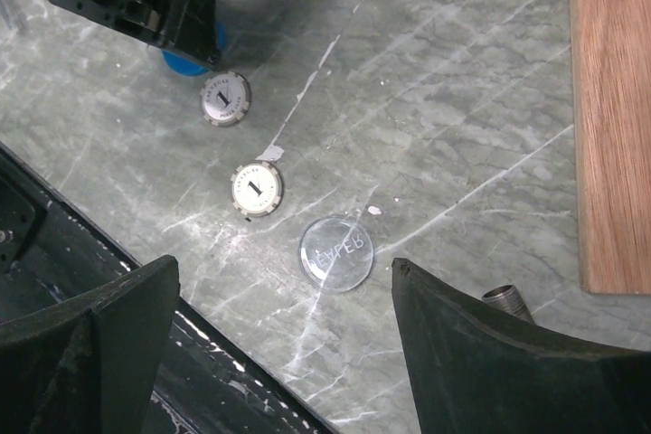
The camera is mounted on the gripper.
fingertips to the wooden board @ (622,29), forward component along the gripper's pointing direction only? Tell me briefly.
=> 12.4cm.
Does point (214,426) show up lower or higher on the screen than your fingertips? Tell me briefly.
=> In the image, point (214,426) appears lower than the fingertips.
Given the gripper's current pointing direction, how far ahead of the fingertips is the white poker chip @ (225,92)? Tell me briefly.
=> 16.7cm more.
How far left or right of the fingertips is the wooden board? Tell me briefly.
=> 17.5cm right, approximately.
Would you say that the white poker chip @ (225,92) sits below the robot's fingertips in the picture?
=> No.
